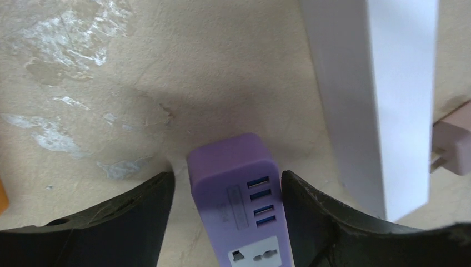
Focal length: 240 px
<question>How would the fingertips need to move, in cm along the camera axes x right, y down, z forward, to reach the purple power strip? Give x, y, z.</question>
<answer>(0.5, -0.8, -2.5)</answer>
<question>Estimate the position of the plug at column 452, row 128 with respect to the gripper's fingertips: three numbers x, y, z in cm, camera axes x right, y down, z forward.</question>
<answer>(16.5, -3.1, 2.6)</answer>
